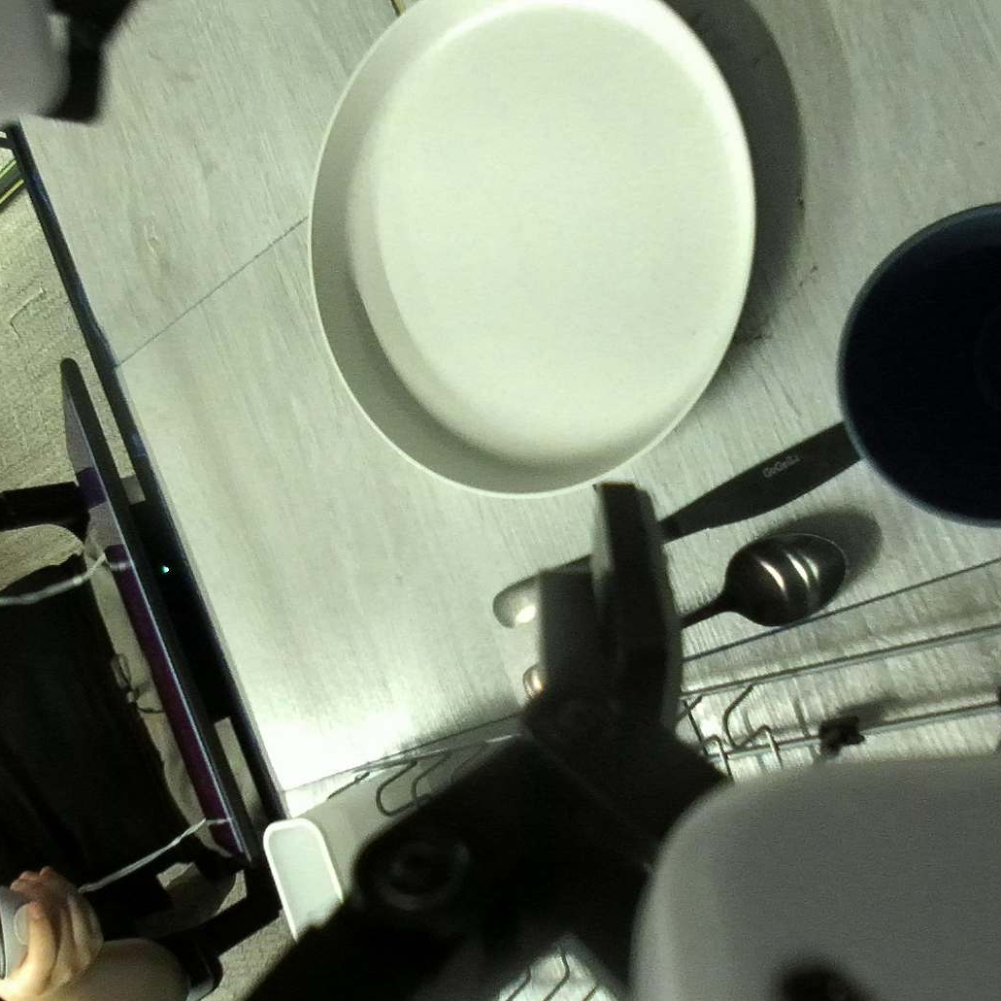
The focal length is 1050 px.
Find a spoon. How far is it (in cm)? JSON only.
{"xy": [786, 569], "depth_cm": 44.9}
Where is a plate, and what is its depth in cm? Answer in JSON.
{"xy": [534, 202], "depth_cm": 51.6}
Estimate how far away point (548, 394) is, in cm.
52.8
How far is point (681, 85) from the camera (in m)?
0.467
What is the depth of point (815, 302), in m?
0.454
